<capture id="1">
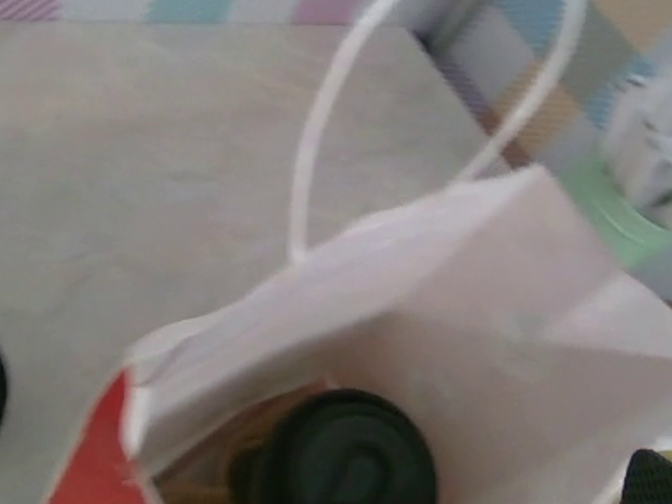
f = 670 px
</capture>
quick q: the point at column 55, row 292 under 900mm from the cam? Yep
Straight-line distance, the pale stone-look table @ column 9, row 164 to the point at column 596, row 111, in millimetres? 634mm
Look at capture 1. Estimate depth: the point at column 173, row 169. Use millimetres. 539mm
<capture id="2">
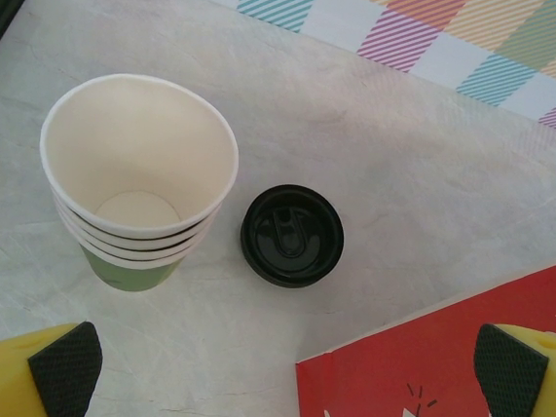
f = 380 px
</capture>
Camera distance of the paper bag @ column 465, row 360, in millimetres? 171mm
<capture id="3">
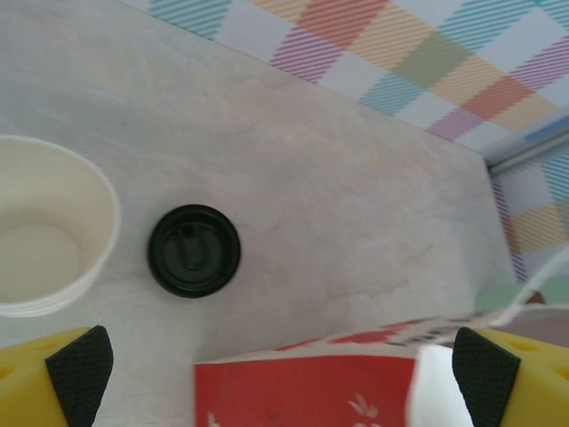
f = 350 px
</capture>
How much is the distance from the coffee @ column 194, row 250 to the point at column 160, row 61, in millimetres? 248mm
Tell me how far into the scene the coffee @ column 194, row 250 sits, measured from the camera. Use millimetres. 351mm
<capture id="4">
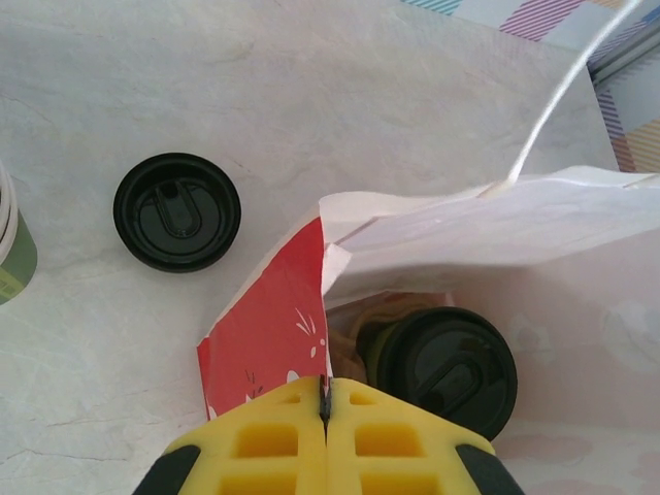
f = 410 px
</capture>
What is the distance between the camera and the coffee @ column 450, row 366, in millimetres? 251mm
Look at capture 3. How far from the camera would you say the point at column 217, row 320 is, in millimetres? 357mm
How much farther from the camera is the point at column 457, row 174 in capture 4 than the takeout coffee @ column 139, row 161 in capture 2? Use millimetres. 231mm
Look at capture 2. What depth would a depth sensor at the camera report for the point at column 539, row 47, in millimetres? 512mm
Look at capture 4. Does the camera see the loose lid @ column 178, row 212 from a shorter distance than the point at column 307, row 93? Yep
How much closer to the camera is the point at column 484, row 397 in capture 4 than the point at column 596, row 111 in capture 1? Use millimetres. 542mm
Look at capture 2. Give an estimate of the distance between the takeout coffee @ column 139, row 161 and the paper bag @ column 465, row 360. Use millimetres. 212mm
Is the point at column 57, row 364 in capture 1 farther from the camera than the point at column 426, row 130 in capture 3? Nope
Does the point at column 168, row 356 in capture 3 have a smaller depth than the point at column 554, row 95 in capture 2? Yep
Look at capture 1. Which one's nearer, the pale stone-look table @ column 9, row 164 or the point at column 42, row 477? The point at column 42, row 477
